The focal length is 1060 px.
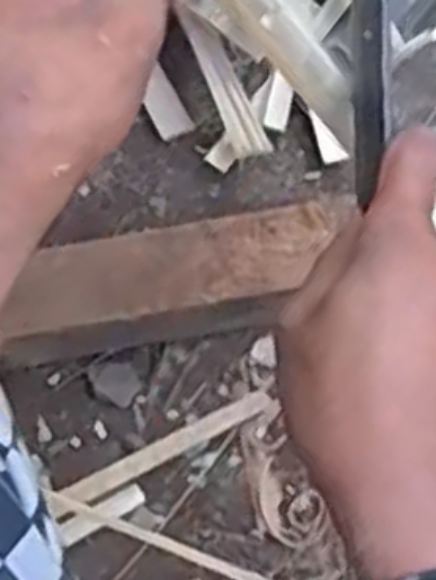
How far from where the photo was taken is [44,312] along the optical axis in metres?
0.745

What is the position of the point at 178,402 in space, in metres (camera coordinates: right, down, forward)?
(-0.027, 0.076, 0.767)

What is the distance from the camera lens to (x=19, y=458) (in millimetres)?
432

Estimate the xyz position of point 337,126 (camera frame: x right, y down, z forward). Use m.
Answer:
(0.048, -0.066, 0.427)

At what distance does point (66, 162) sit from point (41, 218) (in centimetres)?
1.8

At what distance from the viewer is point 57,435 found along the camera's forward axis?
2.541 ft

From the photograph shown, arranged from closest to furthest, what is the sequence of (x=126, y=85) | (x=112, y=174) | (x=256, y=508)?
(x=126, y=85)
(x=256, y=508)
(x=112, y=174)

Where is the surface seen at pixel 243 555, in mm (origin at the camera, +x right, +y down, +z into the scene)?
(18, 168, 716)

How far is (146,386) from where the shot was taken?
780 millimetres

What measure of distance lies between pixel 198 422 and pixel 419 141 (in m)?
0.407

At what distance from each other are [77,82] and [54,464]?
0.491m

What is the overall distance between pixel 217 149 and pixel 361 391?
49.4 cm

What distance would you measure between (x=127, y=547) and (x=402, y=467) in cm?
42.5

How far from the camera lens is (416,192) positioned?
0.373 metres

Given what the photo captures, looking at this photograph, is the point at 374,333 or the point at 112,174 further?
the point at 112,174

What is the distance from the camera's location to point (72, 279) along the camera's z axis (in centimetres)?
75.8

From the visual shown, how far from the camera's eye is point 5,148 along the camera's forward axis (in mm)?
303

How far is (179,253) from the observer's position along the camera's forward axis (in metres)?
0.760

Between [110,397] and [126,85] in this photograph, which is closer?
[126,85]

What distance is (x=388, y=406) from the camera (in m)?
0.341

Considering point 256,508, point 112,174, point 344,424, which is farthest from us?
point 112,174

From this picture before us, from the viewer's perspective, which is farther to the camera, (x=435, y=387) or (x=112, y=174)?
(x=112, y=174)

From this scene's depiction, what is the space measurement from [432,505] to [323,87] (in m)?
0.170
